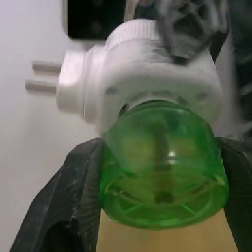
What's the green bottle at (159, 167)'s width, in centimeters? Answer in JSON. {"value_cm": 3.7}
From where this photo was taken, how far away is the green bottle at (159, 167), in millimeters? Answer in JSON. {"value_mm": 71}
